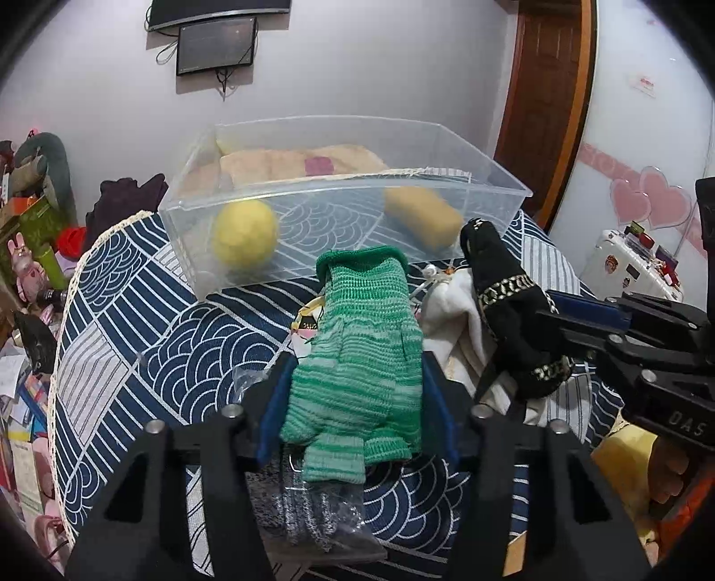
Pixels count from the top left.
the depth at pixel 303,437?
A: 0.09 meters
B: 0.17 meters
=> A
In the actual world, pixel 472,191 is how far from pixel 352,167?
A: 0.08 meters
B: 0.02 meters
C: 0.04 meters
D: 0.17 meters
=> D
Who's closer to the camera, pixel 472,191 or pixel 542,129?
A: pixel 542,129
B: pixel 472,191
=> B
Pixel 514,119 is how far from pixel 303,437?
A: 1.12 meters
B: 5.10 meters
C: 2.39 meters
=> C
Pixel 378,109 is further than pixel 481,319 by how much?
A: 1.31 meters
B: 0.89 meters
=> A
